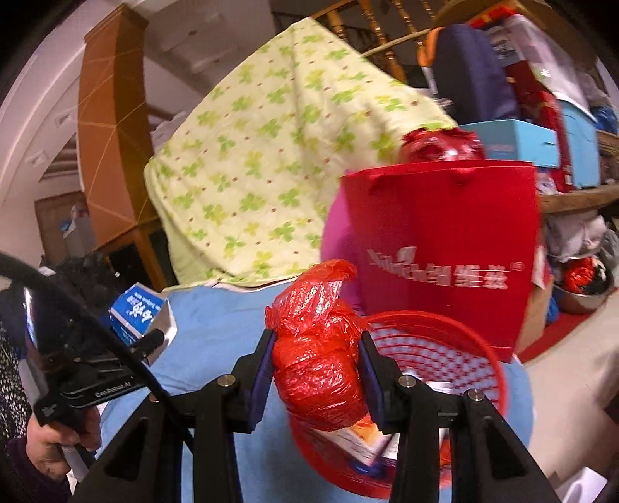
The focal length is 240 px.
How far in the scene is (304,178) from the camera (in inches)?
42.50

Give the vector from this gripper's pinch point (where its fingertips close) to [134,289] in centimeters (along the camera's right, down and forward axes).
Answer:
(-19.5, -1.9, 7.6)

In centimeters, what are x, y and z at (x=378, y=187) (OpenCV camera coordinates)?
(9.6, -12.7, 32.5)

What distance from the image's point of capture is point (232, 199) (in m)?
1.110

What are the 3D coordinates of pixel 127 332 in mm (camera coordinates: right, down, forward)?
(-182, 58, 175)

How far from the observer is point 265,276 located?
3.348 ft

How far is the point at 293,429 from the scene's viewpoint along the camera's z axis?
200 millimetres

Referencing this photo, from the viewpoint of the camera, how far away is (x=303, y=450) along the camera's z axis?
17.8 cm

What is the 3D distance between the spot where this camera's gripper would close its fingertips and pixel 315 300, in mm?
23

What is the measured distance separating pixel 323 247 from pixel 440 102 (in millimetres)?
620

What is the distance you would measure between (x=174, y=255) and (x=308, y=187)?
833 millimetres

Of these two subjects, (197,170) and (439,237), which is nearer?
(439,237)

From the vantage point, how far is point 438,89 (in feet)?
1.777

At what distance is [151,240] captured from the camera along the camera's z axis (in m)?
1.053

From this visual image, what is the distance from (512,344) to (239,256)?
104.4 cm

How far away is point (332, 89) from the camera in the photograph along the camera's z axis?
2.393 feet

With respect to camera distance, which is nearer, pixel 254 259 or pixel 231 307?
pixel 231 307

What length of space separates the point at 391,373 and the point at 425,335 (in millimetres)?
265

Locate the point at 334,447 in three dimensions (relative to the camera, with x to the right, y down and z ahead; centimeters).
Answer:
(2.1, 17.3, 19.0)

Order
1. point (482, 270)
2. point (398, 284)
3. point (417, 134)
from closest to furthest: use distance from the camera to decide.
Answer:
point (482, 270)
point (398, 284)
point (417, 134)

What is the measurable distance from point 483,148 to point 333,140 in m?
0.549

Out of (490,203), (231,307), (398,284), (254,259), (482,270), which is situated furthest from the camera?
(254,259)

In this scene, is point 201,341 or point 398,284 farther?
point 201,341

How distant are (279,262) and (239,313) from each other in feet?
1.140

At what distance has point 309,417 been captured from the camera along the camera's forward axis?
0.324ft

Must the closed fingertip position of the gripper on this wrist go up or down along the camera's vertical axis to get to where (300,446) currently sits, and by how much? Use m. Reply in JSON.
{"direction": "down", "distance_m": 0.128}

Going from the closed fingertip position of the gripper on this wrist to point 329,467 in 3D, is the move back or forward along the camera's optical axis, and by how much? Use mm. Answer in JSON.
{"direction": "forward", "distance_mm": 29}
